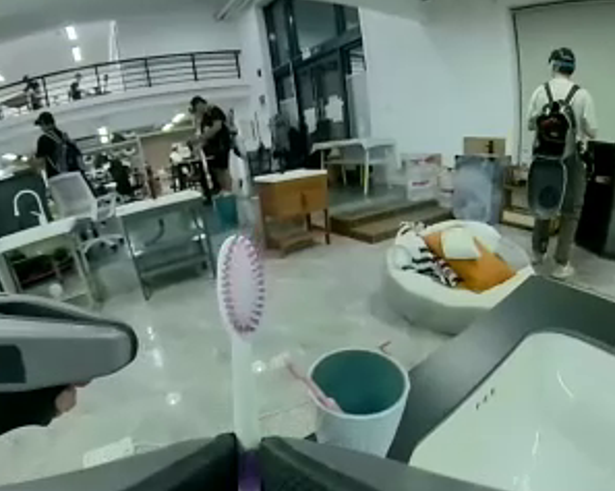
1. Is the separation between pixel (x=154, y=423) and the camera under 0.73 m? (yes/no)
no
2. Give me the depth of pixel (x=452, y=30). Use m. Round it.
3.8
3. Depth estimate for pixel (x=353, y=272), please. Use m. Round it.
2.7
